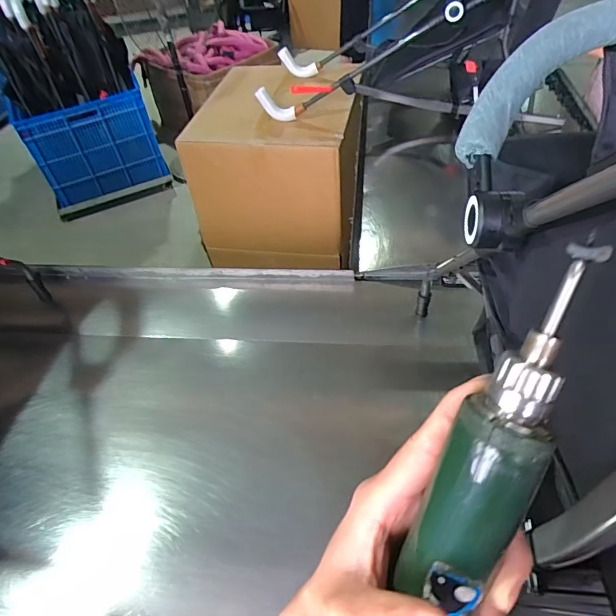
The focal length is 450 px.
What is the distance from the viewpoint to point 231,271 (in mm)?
1162

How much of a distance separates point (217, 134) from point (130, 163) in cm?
125.1

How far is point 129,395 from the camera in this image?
967mm

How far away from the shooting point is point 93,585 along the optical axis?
85.9 cm

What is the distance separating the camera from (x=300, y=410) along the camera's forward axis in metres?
0.860

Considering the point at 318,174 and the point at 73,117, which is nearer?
the point at 318,174

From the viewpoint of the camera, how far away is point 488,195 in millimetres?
433

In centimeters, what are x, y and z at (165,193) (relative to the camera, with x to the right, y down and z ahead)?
(-85.0, -68.6, 265.9)

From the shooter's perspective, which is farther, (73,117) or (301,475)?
(73,117)

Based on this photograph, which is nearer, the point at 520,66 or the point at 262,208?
the point at 520,66

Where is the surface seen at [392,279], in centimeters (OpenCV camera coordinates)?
(20.2, -6.9, 107.9)

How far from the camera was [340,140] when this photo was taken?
148.7 cm

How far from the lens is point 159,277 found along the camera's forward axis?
3.761 feet

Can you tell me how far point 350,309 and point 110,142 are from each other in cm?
210.7

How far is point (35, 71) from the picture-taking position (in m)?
2.160

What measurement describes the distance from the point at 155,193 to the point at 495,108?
2490mm

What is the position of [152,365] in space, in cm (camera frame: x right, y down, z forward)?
(-36.0, 13.3, 103.1)

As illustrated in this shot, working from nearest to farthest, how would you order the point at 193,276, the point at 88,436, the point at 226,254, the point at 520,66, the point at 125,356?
the point at 520,66 → the point at 88,436 → the point at 125,356 → the point at 193,276 → the point at 226,254

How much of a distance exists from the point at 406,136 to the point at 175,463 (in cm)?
129.1

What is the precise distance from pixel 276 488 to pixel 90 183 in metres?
2.402

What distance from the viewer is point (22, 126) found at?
2.294m

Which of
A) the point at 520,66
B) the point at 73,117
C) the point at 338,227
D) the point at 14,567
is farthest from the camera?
the point at 73,117

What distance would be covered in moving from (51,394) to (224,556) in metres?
0.496
